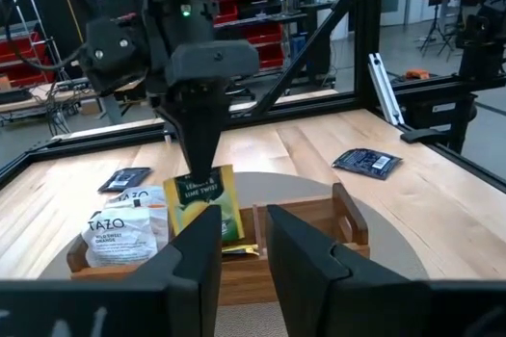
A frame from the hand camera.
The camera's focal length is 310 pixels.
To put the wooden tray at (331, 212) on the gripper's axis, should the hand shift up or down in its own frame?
down
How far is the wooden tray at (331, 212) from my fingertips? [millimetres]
212 millimetres
